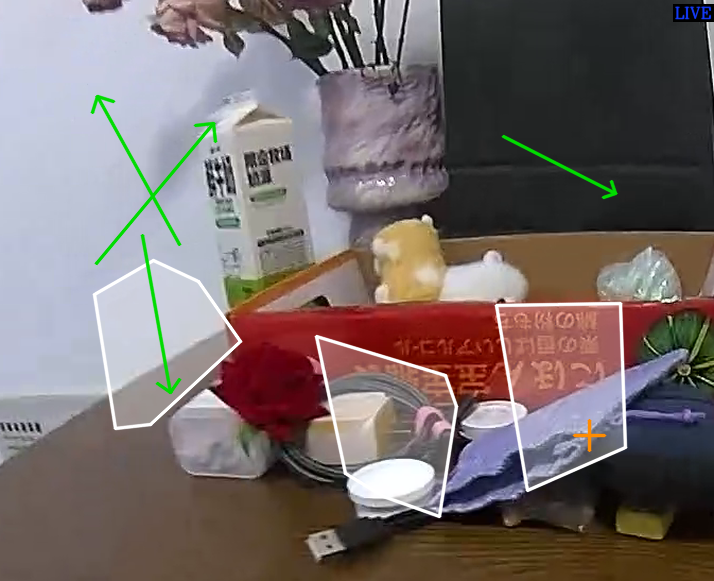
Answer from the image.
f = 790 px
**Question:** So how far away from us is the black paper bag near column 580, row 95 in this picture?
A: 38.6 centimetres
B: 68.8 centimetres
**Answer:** B

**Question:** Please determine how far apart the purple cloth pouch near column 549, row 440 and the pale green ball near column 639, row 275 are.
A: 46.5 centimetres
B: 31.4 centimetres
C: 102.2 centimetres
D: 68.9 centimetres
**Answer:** B

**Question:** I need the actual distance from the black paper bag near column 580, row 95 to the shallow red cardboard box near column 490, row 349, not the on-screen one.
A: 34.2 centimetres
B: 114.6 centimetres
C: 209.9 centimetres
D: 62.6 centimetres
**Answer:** A

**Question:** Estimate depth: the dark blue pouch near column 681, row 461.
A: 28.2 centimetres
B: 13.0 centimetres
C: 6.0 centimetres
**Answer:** A

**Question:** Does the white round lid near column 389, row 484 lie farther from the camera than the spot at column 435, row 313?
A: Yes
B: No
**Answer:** B

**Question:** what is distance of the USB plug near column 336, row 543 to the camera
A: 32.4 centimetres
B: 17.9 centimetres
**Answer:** A

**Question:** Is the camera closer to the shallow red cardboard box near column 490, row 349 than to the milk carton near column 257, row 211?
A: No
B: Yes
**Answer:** B

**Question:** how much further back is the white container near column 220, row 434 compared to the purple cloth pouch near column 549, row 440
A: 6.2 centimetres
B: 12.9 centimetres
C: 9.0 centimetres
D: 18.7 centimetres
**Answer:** B

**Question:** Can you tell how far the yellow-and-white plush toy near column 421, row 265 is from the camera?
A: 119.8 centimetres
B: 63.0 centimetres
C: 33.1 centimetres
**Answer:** B

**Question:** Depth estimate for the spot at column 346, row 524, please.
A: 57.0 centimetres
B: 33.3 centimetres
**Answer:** B

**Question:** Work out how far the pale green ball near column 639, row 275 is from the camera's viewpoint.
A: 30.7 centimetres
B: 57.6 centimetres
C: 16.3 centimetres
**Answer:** B

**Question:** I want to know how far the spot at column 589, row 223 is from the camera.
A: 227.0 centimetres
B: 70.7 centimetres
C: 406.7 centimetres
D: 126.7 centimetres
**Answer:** B

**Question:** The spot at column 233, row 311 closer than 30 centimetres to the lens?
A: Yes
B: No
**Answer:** B

